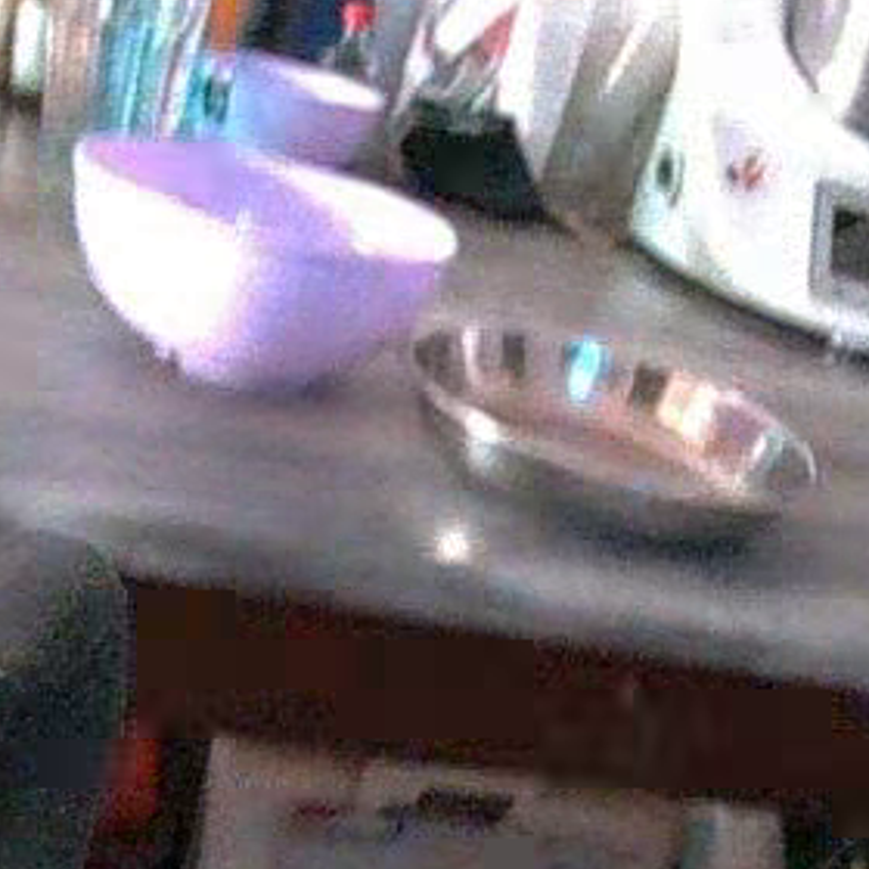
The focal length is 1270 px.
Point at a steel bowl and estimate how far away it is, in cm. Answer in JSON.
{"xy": [631, 445], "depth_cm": 49.2}
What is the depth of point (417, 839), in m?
0.956
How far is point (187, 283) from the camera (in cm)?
41.9
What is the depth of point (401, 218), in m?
0.503
